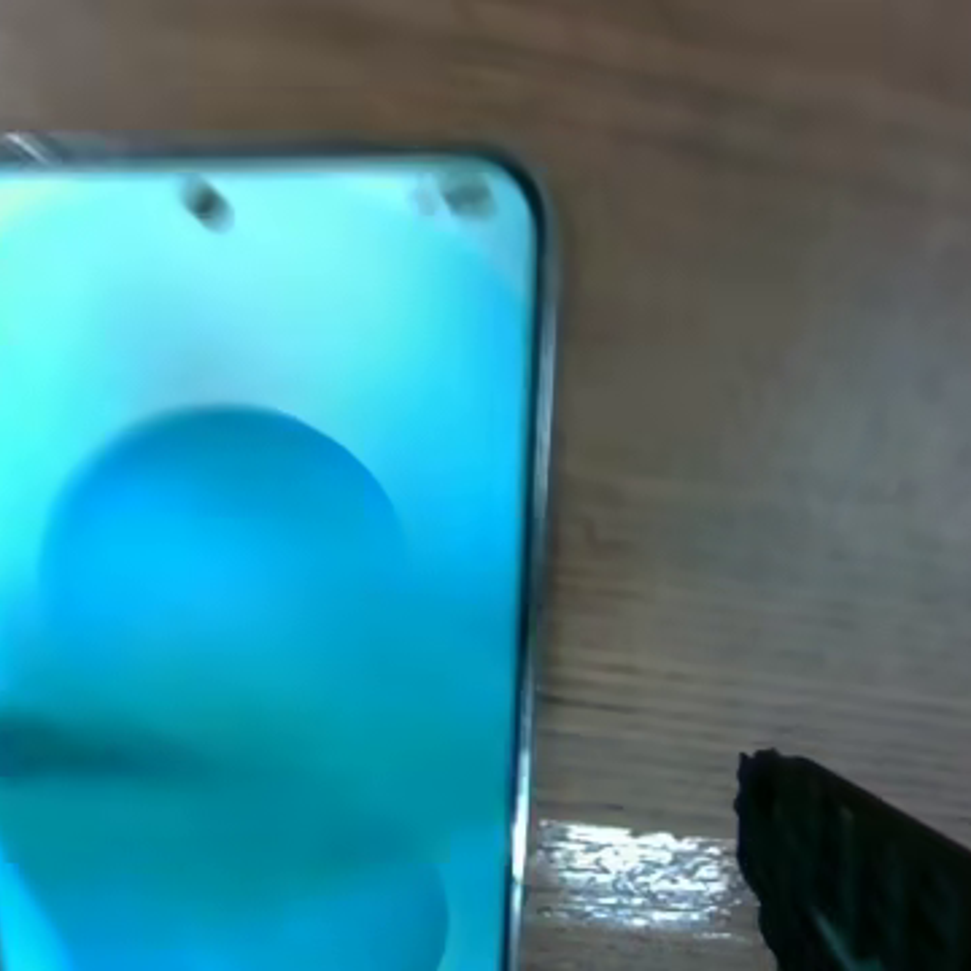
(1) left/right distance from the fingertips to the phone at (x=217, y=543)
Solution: Left by 1.6 cm
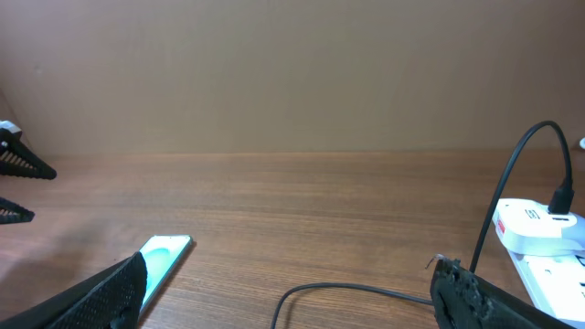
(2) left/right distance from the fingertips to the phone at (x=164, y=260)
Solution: Left by 16.0 cm
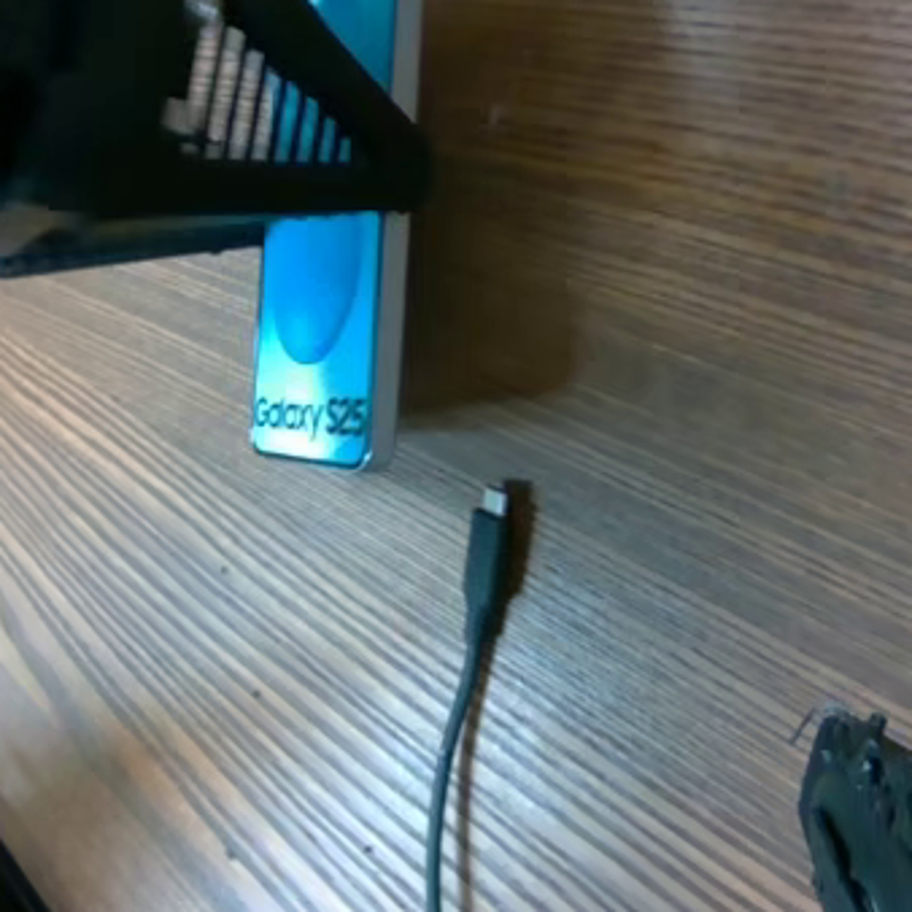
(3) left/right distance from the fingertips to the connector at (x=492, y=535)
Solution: Right by 2.6 cm
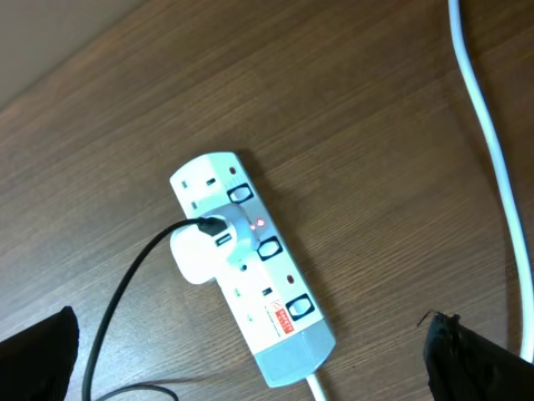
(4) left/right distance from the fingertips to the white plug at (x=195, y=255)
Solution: Left by 4.6 cm
